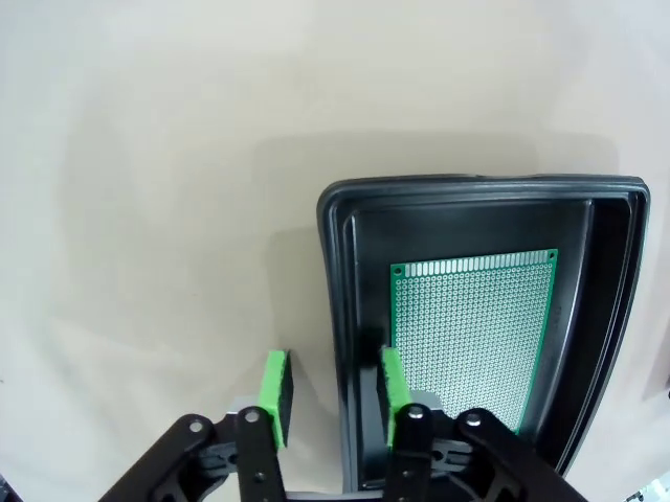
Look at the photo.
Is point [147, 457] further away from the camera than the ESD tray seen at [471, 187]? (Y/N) N
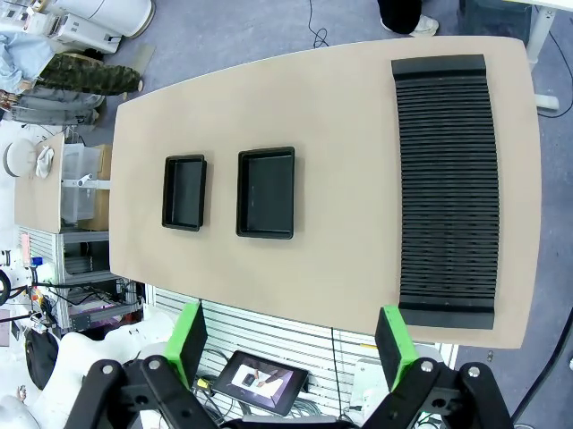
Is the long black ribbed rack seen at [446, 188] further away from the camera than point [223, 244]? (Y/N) N
